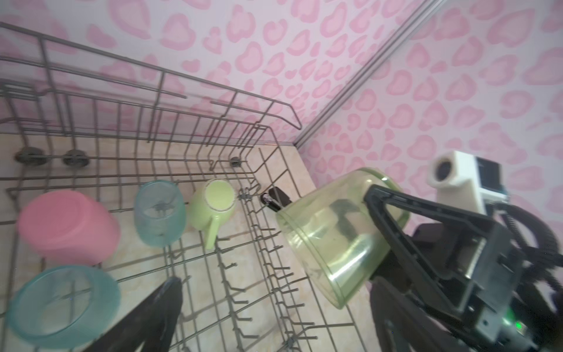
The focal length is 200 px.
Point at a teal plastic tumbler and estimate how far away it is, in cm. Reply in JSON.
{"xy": [160, 213], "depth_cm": 27.1}
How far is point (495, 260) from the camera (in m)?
0.122
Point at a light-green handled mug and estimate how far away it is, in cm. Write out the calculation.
Location: (213, 204)
Edge pixels: (198, 230), (226, 180)
Span in pixels = √((226 − 198)² + (230 − 180)²) = 57 px
Real span ≈ 9.7 cm
Distance from the camera = focal length × real span / span in pixels = 200 × 9.7 / 57 = 34.0 cm
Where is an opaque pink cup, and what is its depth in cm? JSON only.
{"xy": [67, 225], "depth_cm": 21.7}
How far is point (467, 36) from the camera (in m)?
0.505
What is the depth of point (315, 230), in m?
0.137
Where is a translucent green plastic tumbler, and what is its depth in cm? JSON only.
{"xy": [329, 243], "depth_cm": 13.3}
